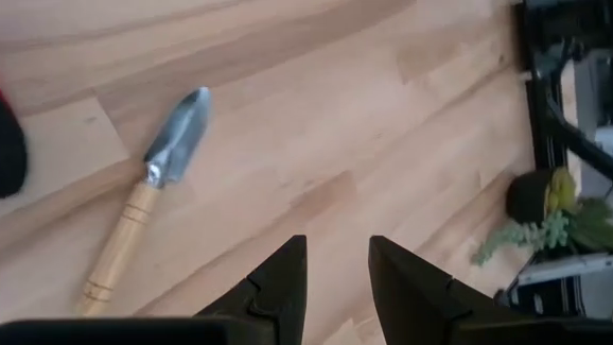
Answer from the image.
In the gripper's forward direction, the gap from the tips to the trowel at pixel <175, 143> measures 5.0 inches.
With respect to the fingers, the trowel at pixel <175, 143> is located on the left.
